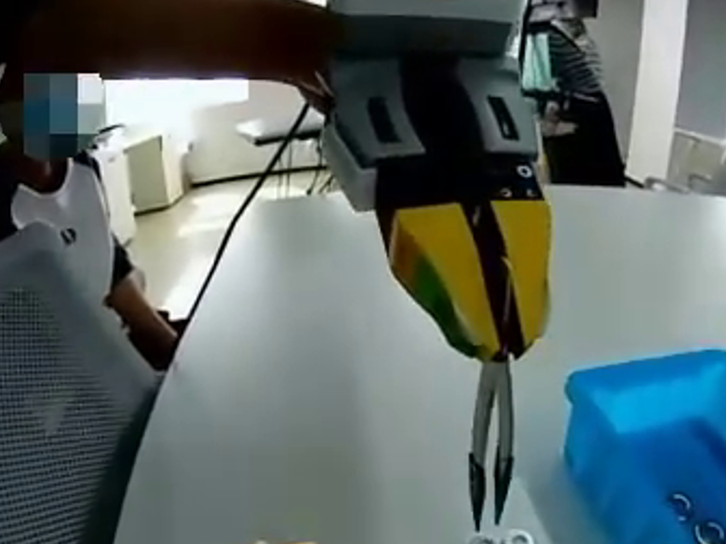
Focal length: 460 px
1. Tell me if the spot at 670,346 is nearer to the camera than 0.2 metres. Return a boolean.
false
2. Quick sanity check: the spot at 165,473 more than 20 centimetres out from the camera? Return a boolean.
true
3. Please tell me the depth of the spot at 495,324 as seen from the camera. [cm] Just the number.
12.0
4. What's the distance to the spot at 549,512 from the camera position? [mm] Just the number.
186
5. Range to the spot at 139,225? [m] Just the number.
3.669
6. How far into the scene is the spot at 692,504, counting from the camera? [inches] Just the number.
6.5
